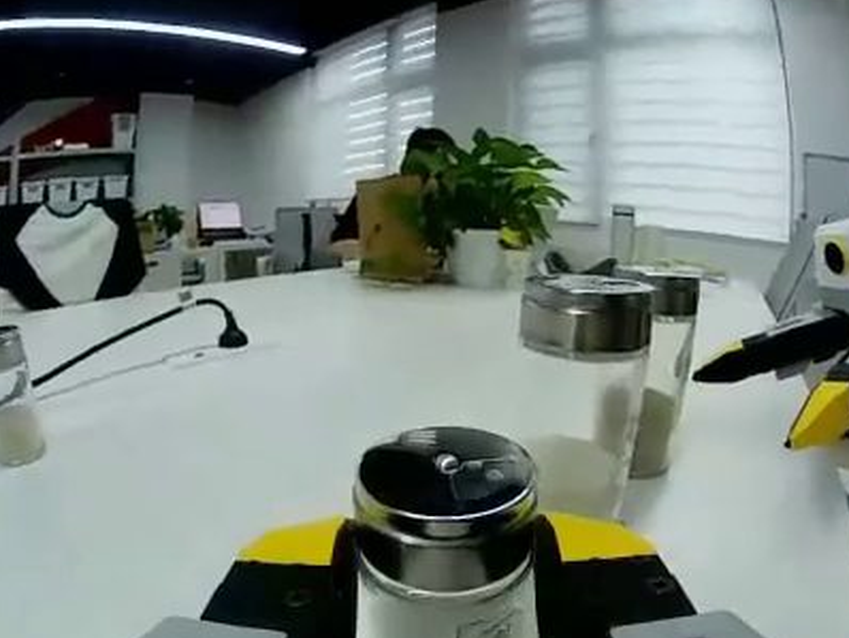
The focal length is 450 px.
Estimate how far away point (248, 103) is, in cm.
459.7
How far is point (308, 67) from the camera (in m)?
3.87
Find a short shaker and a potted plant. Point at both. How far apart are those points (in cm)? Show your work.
Short shaker: at (442, 491), depth ≈ 9.3 cm
Potted plant: at (489, 193), depth ≈ 94.6 cm
Difference across the image ≈ 32.7 cm
Depth difference = 94.6 − 9.3 = 85.3 cm
Distance = √(difference across the image² + depth difference²) = √(32.7² + 85.3²) = 91.4 cm
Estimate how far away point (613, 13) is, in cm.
205.9
